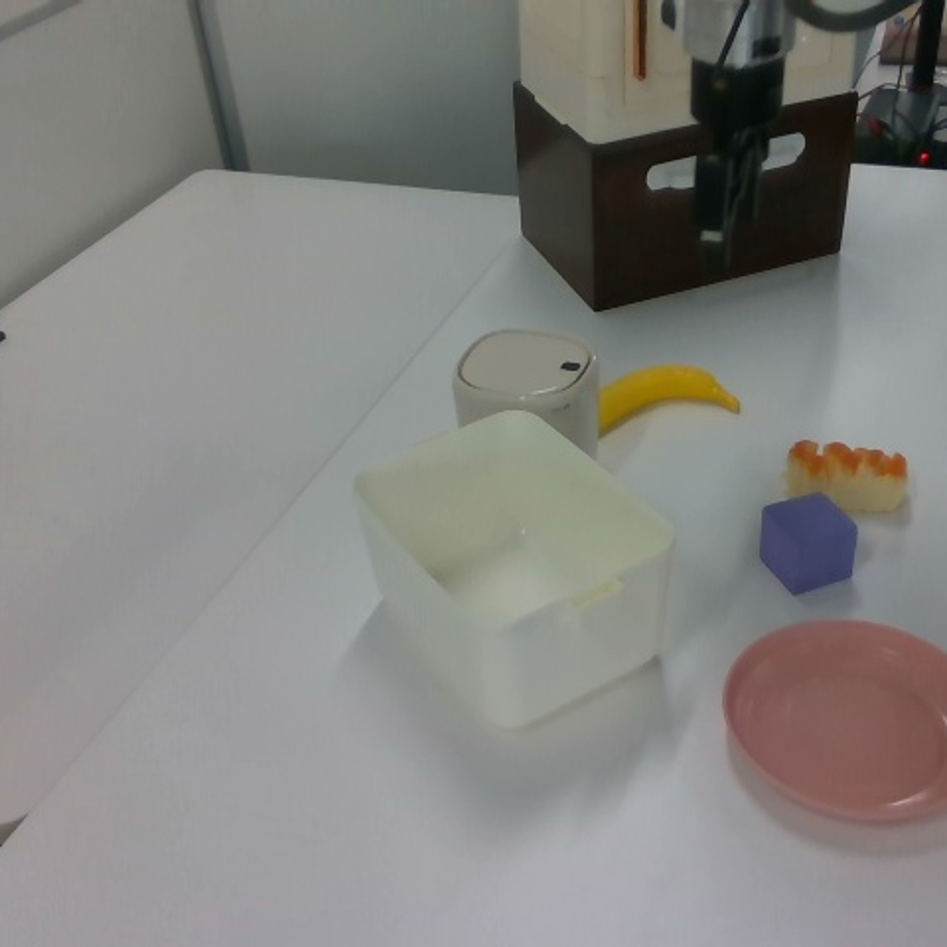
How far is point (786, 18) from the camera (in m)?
0.921
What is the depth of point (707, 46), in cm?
93.3
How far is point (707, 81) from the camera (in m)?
0.958
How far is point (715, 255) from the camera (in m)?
1.027
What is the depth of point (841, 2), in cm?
79.8
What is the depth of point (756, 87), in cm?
95.0
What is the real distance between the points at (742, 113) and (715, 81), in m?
0.034
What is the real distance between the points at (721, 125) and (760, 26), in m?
0.085
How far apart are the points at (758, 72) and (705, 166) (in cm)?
8.3
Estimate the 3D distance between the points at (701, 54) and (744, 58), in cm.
3.5
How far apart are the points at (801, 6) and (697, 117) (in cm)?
17.6
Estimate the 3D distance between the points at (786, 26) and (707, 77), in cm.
7.0
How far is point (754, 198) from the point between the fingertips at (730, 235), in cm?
4.7
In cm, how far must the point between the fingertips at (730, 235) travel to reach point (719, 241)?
6.2
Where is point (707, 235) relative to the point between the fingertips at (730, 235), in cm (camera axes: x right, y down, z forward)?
-3.0, 1.1, -5.5
